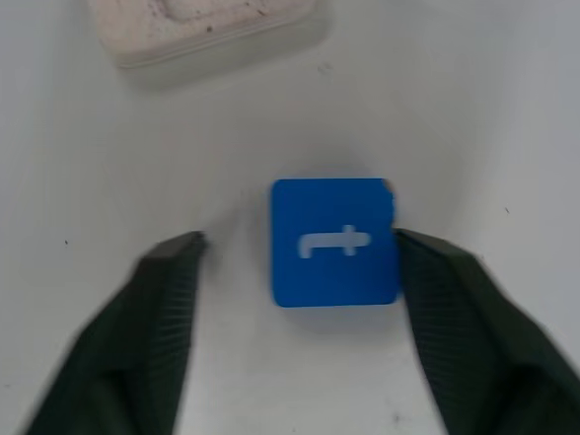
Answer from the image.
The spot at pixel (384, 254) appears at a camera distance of 3.7 inches.
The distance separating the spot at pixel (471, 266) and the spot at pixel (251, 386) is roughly 2.2 inches.
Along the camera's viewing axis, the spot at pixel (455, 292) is 2.8 inches out.
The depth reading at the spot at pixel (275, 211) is 3.7 inches.
